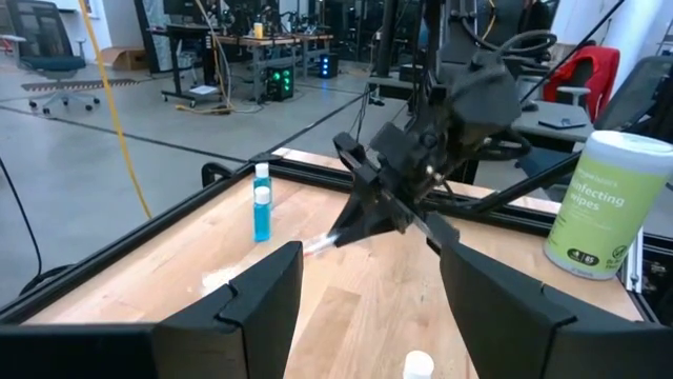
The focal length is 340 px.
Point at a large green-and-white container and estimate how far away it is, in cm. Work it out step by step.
Location: (625, 166)
Endpoints: (577, 274), (638, 136)
Size in the image = sqrt((638 - 577)**2 + (274 - 136)**2) = 151 px
Physical size ~ 22.4 cm
Distance = focal length * physical size / size in the image = 340 * 22.4 / 151 = 50.4 cm
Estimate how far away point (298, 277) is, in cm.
9.7
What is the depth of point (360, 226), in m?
0.369
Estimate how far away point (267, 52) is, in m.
5.401
